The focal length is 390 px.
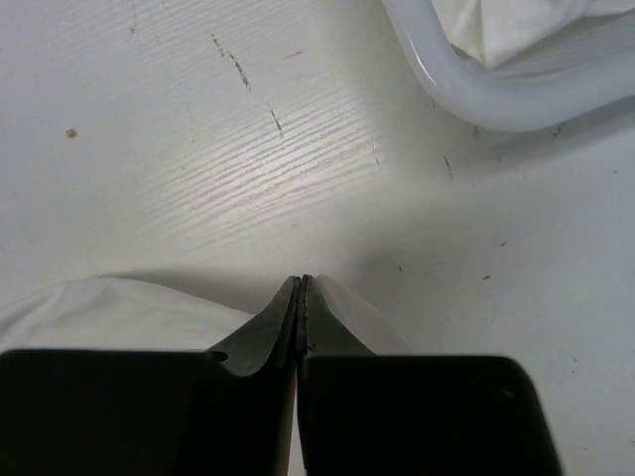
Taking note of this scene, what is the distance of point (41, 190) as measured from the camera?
240mm

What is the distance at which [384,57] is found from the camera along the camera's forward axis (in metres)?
0.219

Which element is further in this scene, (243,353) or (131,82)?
(131,82)

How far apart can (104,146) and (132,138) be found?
0.018m

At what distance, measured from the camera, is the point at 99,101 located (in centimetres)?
23.1

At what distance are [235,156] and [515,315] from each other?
19.3 cm

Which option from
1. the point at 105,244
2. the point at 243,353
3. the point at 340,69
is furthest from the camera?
the point at 105,244

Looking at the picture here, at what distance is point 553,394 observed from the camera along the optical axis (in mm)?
236

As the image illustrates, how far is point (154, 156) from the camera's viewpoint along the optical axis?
0.233 m

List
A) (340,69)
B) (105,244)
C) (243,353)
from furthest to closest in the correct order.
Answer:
(105,244)
(340,69)
(243,353)

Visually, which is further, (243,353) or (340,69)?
(340,69)

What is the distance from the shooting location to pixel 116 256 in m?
0.242

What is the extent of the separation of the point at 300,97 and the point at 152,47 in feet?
0.302

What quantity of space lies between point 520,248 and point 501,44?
0.368ft

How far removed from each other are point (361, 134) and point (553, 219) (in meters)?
0.122

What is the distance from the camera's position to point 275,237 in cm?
23.6

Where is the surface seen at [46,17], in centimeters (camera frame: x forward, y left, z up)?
(22.7, 16.0, 13.4)

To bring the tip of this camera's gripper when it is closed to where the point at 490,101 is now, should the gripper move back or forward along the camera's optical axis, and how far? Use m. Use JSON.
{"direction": "back", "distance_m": 0.025}

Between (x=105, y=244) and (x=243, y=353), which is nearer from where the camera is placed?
(x=243, y=353)

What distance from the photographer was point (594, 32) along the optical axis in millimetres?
208

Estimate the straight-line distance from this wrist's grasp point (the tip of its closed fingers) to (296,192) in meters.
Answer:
0.095

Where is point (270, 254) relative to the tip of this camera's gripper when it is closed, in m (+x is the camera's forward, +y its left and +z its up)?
(0.088, 0.023, 0.010)

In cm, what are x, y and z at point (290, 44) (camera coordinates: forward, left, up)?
(22.1, 1.6, 11.4)

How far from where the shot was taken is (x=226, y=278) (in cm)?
24.0

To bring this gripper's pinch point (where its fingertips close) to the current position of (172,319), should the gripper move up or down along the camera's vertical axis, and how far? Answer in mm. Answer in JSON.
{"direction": "down", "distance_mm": 31}

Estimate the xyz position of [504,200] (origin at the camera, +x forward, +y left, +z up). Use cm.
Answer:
(22.5, -10.9, 2.5)

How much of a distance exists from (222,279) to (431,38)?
0.174 m
